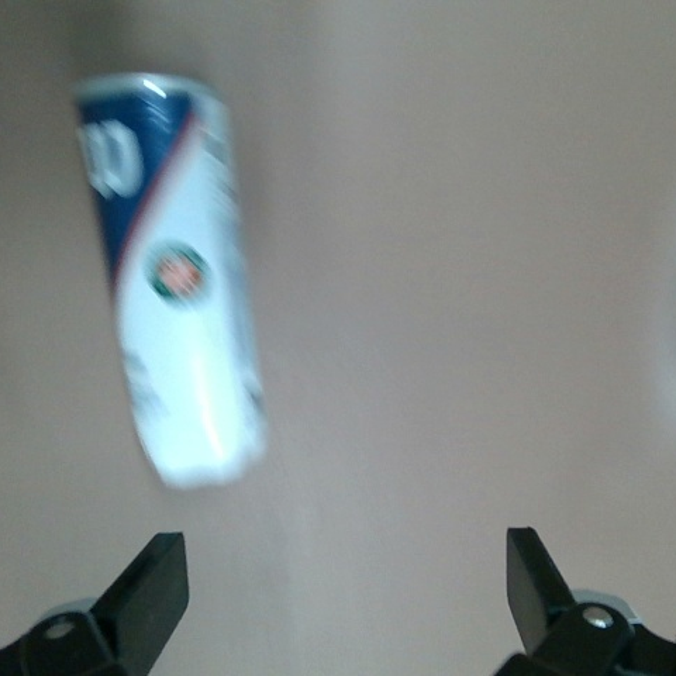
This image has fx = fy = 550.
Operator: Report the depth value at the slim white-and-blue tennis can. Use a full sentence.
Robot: The distance between the lens and the slim white-and-blue tennis can is 25.8 centimeters.
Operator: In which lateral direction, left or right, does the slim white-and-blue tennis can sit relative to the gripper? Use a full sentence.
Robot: To grasp the slim white-and-blue tennis can, the jaws have to slide left.
